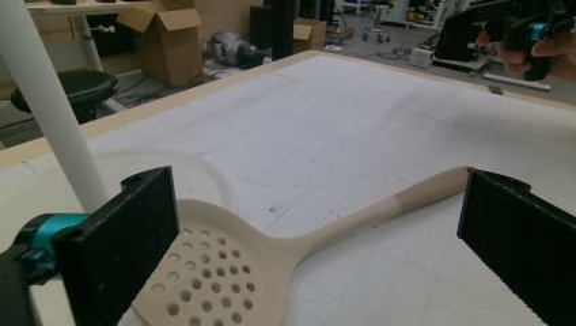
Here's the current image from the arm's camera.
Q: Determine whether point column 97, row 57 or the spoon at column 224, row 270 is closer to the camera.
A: The spoon at column 224, row 270
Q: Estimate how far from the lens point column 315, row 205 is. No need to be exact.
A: 27 centimetres
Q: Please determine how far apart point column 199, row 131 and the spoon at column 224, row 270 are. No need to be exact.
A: 23 centimetres
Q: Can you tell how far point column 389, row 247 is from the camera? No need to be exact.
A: 23 centimetres
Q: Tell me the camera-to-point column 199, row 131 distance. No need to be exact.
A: 38 centimetres
